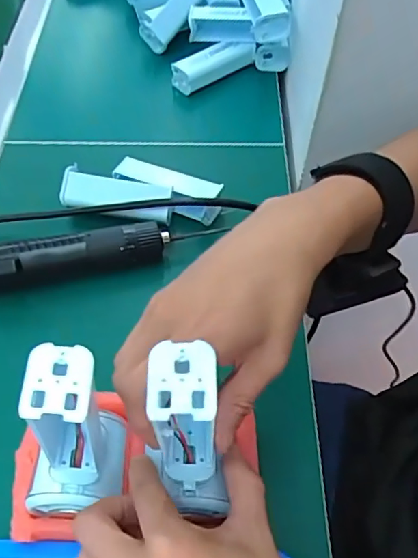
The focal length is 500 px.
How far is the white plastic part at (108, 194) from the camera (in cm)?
44.7
